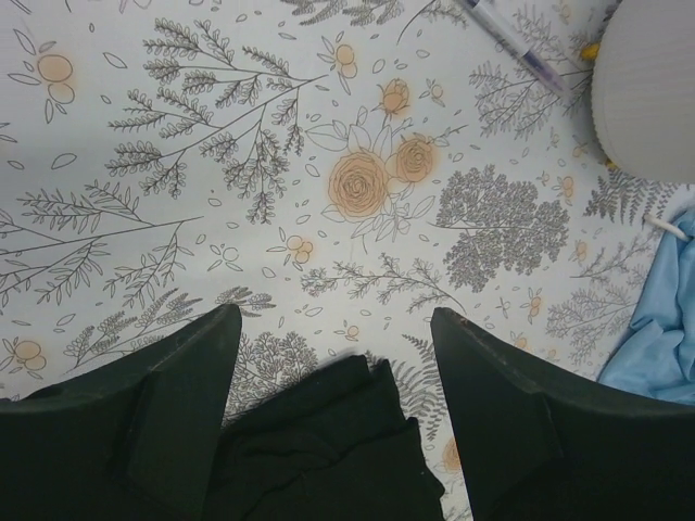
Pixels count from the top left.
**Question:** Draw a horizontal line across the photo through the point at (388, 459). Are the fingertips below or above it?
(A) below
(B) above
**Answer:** B

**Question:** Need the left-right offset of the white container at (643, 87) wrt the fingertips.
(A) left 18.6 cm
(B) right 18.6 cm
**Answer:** B

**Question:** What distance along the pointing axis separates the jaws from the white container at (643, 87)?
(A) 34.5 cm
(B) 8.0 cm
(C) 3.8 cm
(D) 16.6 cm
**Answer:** D

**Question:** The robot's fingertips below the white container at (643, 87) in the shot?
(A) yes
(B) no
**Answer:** A

